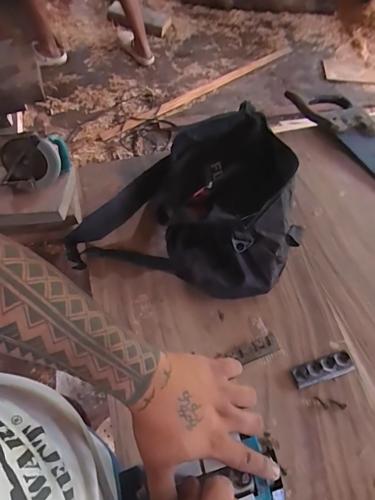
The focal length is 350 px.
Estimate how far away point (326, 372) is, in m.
0.58
